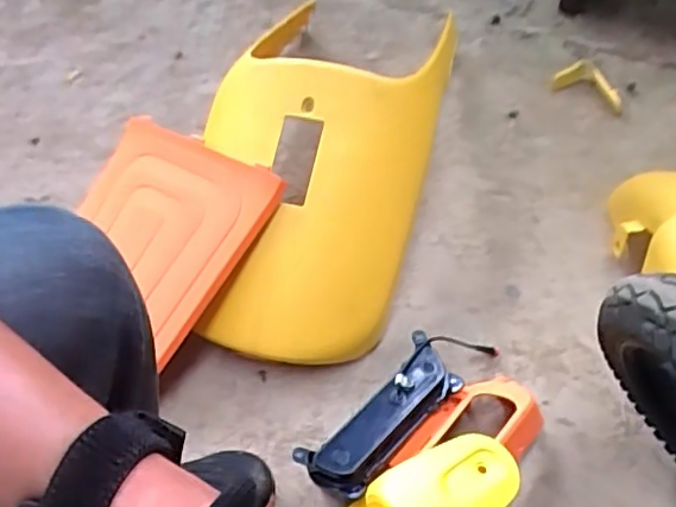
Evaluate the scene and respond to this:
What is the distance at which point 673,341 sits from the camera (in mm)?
446

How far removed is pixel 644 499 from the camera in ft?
2.274

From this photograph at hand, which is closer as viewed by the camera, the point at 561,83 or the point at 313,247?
the point at 313,247

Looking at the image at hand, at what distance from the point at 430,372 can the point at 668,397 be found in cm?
22.0

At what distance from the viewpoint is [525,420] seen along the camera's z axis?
69.5cm

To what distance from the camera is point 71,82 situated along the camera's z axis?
1172 mm

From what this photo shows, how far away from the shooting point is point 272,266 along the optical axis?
2.614ft

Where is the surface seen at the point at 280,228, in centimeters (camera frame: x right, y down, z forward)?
(-6.7, -2.9, 78.6)

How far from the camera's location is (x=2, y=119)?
3.582 feet

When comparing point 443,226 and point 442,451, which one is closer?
point 442,451

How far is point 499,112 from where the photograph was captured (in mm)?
1059

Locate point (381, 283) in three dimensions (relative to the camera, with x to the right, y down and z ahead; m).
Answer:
(0.053, 0.036, 0.825)

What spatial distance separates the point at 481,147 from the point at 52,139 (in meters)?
0.680

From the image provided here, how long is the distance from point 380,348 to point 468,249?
0.195 meters

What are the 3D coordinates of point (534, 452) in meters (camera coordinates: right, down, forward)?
(0.209, 0.213, 0.724)

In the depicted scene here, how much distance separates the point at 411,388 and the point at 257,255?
24.0 centimetres

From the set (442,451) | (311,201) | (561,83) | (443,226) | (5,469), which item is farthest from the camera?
(561,83)

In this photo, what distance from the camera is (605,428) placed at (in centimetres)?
73.9

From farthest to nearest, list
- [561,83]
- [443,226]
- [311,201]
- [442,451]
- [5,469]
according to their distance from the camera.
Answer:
[561,83], [443,226], [311,201], [442,451], [5,469]

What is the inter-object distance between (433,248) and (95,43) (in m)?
0.746

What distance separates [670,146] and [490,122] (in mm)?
263

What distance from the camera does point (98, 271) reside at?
322mm
